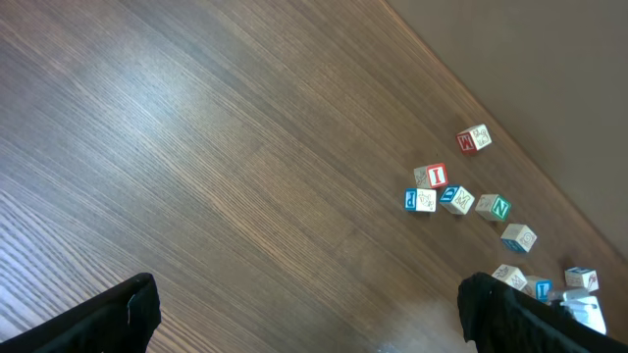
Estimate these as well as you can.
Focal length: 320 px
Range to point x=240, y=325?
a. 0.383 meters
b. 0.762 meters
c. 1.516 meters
a
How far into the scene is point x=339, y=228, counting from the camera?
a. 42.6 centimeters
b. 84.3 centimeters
a
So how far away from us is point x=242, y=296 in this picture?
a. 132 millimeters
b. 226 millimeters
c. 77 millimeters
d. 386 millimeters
d
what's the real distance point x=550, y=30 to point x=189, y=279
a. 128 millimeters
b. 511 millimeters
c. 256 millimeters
b
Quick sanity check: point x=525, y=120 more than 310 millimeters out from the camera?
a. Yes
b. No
a
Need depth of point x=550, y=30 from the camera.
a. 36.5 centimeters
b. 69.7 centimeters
a
